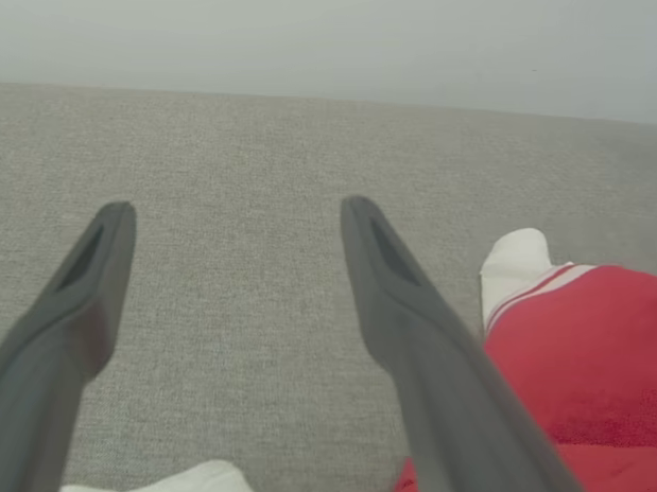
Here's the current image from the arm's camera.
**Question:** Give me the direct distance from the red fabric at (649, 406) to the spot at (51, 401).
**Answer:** 23.7cm

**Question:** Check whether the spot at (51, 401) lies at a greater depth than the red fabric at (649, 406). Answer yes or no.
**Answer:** no

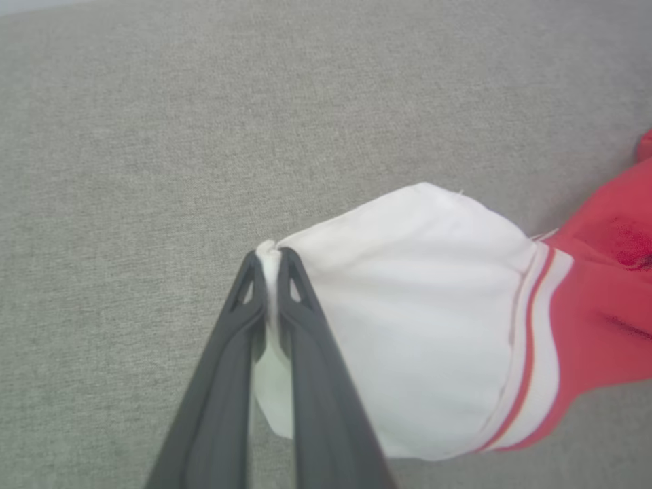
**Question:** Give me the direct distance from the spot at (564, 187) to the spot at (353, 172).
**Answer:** 13.3cm

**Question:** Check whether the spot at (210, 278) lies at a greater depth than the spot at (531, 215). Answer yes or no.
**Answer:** no

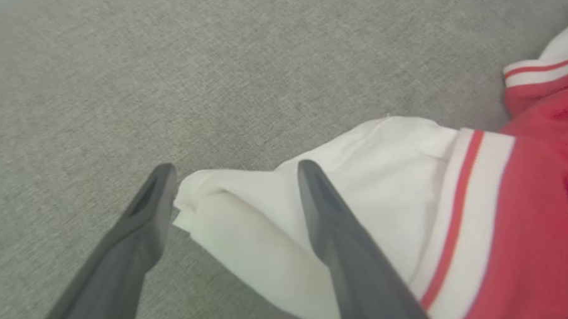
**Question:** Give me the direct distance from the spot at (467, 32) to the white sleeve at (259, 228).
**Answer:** 18.9cm

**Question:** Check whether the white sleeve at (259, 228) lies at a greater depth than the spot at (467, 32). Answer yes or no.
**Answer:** no

